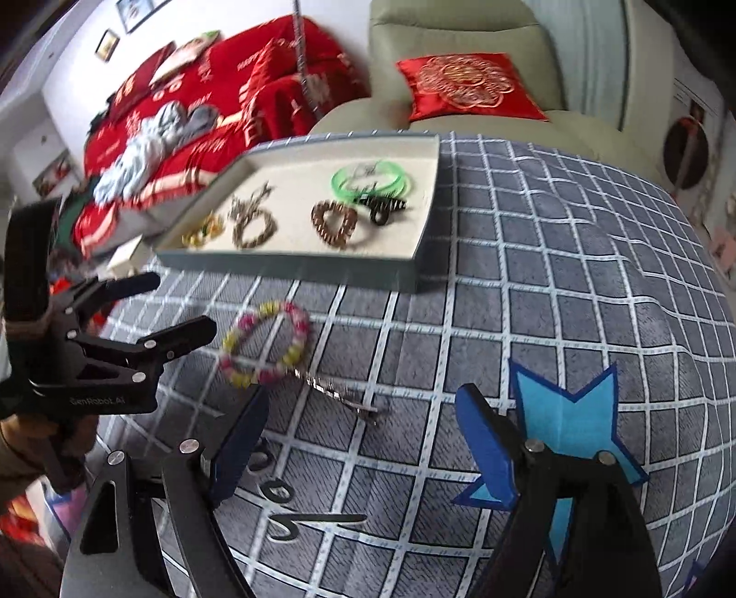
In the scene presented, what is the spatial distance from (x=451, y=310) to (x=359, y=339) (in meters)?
0.064

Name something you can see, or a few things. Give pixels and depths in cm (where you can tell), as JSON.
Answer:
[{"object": "black clip", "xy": [384, 208], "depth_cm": 23.2}, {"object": "grey checked tablecloth", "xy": [529, 276], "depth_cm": 18.3}, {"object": "silver hairpin", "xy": [341, 396], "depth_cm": 16.3}, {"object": "brown bead bracelet", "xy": [334, 224]}, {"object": "blue star", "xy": [566, 414], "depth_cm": 12.6}, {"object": "grey tray", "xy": [295, 269], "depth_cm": 20.8}]

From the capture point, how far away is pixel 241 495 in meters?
0.136

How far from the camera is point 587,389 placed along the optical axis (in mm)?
130

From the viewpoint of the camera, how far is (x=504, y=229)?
21.4cm

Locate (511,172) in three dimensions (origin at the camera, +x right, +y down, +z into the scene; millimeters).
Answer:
(172, -161, 260)

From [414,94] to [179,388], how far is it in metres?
0.942

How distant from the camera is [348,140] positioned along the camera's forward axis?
0.999 ft

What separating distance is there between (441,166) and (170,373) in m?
0.347

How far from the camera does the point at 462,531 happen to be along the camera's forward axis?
0.350ft

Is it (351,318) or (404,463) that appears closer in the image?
(404,463)

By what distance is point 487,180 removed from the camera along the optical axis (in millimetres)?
258

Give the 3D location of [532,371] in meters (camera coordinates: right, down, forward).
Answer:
(0.104, 0.035, 0.146)

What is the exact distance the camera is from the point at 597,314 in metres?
0.153

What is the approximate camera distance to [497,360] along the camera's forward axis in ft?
0.510

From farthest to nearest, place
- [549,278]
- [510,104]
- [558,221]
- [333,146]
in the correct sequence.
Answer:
1. [510,104]
2. [333,146]
3. [558,221]
4. [549,278]

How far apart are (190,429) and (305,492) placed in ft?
0.321

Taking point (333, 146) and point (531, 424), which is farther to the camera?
point (333, 146)
